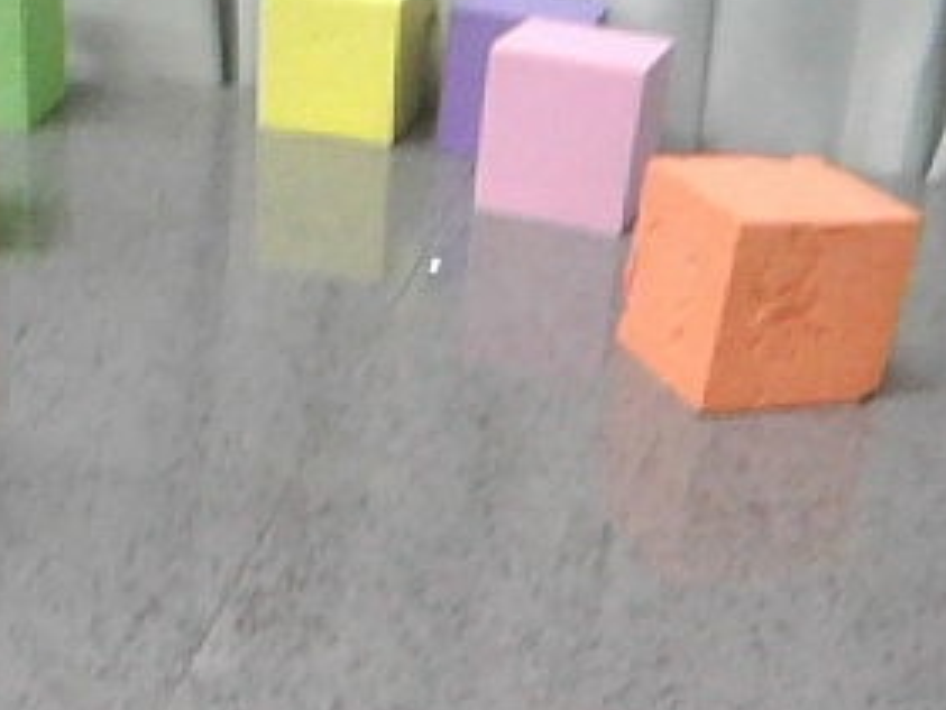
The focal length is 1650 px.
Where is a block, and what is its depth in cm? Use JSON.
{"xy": [772, 267], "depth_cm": 48.0}
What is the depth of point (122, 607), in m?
0.38
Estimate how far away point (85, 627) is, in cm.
37.0
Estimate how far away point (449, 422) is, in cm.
48.3
